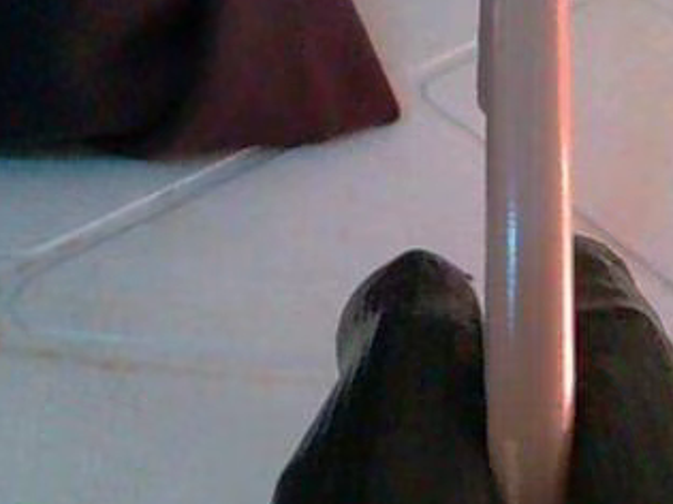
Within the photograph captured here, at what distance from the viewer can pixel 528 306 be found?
6.7 cm

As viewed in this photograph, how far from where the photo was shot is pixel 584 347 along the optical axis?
0.067 metres

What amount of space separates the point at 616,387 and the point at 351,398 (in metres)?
0.020

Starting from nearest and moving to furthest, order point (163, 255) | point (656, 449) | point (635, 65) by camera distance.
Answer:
point (656, 449) < point (163, 255) < point (635, 65)

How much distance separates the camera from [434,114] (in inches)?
8.10

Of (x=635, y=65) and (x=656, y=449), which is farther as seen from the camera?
(x=635, y=65)

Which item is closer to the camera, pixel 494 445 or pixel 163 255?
pixel 494 445

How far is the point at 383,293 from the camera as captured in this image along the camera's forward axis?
0.256ft

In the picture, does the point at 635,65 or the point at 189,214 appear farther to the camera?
the point at 635,65

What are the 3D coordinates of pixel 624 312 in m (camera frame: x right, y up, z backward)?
(0.023, -0.005, -0.069)

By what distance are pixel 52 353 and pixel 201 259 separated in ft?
0.101

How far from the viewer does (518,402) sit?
0.064m

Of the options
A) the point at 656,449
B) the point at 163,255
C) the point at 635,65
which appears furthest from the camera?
the point at 635,65

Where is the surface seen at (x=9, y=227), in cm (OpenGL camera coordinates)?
(-5.9, 0.5, -16.5)

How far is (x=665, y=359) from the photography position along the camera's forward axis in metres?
0.066

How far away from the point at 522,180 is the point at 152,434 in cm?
8.6

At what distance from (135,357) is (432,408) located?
9.1cm

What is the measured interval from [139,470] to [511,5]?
9.2 centimetres

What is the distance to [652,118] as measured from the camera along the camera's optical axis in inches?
9.10

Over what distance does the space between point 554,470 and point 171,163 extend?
0.434ft

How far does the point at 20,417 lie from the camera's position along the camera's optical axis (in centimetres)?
13.8

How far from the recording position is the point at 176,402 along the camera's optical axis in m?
0.140

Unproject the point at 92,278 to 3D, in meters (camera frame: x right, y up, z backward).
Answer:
(-0.042, -0.005, -0.158)
